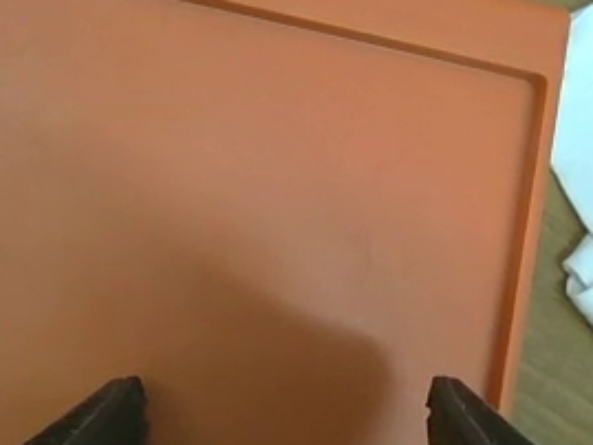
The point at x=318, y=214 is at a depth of 0.16 meters.
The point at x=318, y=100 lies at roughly 0.16 meters from the camera.
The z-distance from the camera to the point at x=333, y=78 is 0.16 meters.
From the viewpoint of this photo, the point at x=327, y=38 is 0.16 meters away.
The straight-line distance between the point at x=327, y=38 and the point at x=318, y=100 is 0.01 meters.
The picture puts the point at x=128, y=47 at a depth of 0.15 meters.
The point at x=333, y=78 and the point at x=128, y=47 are 0.04 meters apart.
